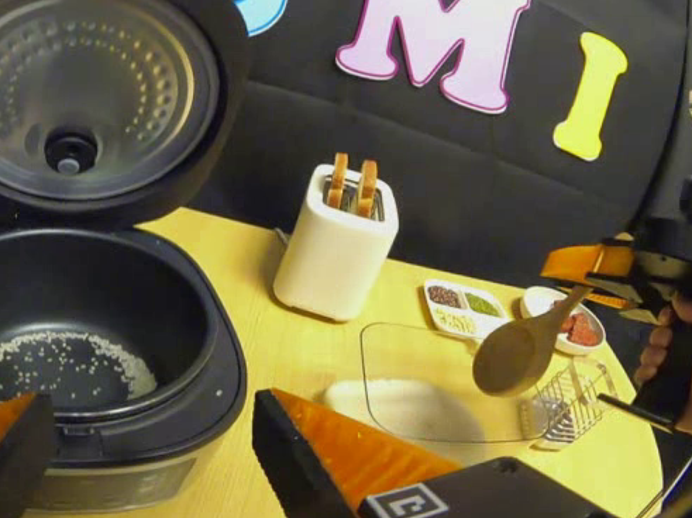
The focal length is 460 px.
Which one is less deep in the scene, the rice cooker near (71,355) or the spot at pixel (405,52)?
the rice cooker near (71,355)
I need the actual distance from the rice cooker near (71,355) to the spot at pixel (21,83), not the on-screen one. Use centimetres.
Close to 25.9 centimetres.
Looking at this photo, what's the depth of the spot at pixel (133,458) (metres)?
Somewhere near 0.193 metres.
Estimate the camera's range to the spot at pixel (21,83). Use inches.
8.5 inches.
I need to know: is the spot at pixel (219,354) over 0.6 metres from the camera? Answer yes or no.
No.
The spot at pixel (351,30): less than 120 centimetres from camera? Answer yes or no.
Yes.
